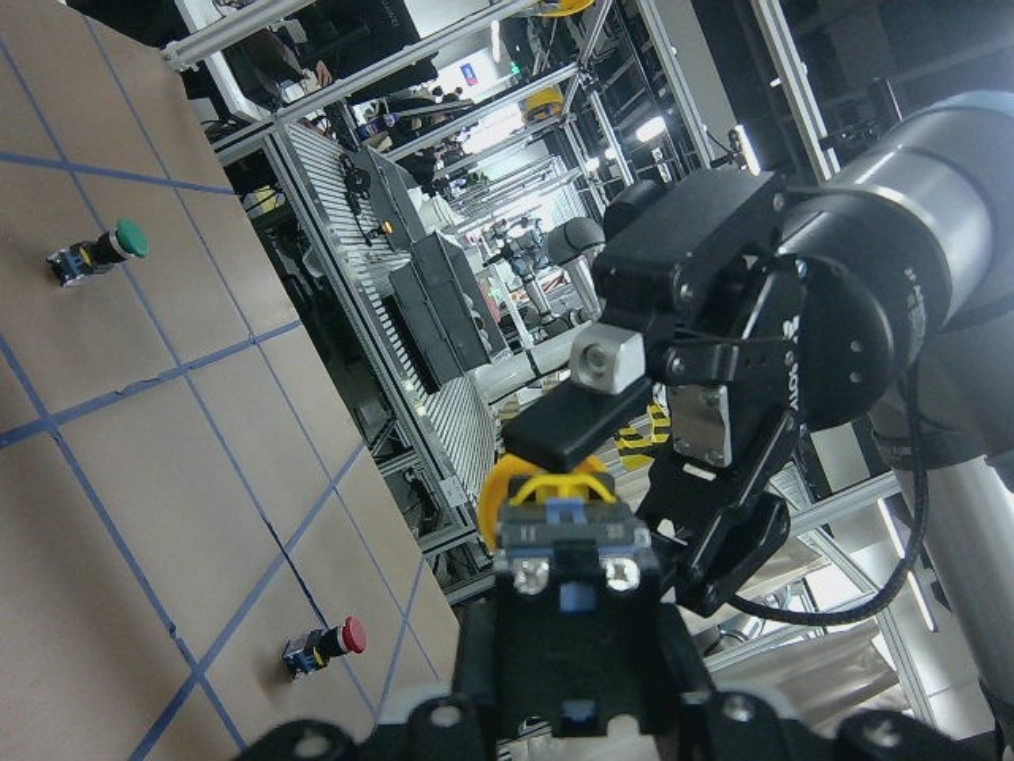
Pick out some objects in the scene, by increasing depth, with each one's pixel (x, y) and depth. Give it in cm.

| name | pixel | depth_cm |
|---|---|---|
| green push button | [130, 237] | 67.5 |
| red push button | [352, 633] | 76.6 |

